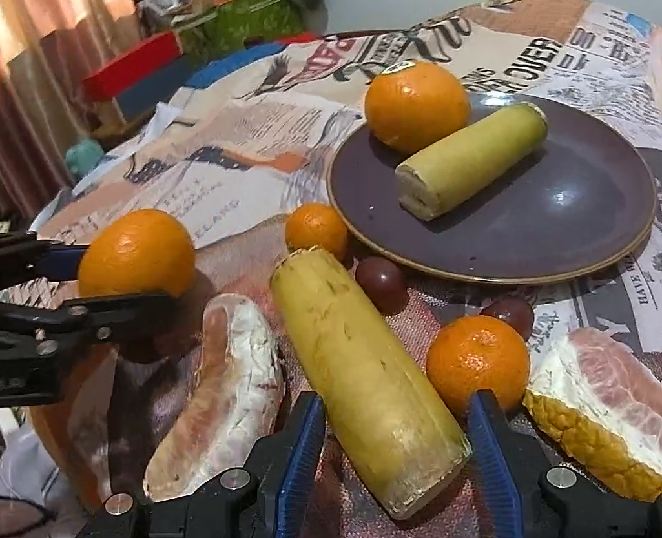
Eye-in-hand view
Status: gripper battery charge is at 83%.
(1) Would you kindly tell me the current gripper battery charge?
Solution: The gripper battery charge is at 83%.
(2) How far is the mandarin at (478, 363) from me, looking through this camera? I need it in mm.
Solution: Looking through the camera, the mandarin at (478, 363) is about 119 mm away.
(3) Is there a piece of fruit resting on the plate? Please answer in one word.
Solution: Yes
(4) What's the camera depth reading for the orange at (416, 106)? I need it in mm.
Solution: The camera's distance to the orange at (416, 106) comes out to 220 mm.
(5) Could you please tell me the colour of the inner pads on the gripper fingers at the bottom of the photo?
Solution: Blue
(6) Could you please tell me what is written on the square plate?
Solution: The plate is actually round rather than square, and no writing can be seen on it.
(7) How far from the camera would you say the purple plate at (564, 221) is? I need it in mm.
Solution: The z-distance from the camera to the purple plate at (564, 221) is 181 mm.
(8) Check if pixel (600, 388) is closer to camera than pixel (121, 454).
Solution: yep
